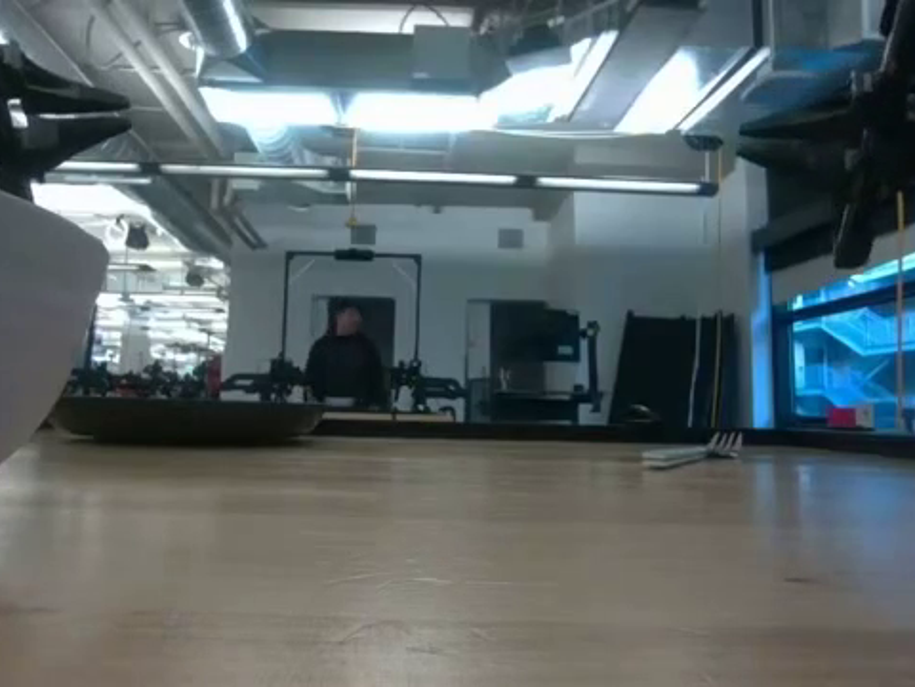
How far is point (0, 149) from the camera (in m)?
0.43
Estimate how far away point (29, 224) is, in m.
0.47
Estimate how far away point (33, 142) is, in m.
0.44
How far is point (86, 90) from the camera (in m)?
0.45
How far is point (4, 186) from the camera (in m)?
0.46
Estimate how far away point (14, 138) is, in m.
0.44
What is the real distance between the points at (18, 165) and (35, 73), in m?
0.07
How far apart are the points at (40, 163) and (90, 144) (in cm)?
3.7
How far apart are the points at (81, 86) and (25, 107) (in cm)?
5.0
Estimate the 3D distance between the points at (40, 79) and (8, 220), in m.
0.10
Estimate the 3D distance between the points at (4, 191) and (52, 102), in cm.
8.5
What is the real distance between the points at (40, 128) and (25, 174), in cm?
3.7
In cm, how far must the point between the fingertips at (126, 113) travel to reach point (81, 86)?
3.4
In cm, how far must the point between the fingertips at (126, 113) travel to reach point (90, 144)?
3.7
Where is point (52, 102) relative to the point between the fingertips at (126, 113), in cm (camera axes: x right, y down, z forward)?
-2.9, 1.0, -4.9
